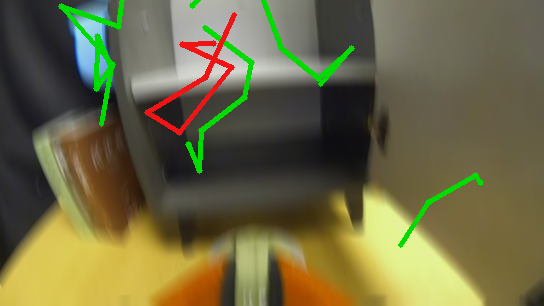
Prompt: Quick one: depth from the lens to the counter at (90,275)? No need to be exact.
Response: The counter at (90,275) sits about 29 cm away.

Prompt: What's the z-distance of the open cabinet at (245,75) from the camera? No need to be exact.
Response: The open cabinet at (245,75) sits about 27 cm away.

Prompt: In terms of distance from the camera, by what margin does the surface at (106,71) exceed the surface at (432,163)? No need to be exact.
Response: Around 32 cm, I think.

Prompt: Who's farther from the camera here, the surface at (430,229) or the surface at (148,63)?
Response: I think the surface at (148,63).

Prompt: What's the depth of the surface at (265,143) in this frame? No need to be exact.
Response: Roughly 52 cm.

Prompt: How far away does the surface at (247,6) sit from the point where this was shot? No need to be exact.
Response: Somewhere near 46 cm.

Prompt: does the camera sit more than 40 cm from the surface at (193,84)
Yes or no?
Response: No.

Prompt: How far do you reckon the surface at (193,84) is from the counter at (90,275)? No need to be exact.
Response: Roughly 43 cm.

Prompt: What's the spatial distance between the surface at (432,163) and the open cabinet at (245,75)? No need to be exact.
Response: About 25 cm, straight-line.

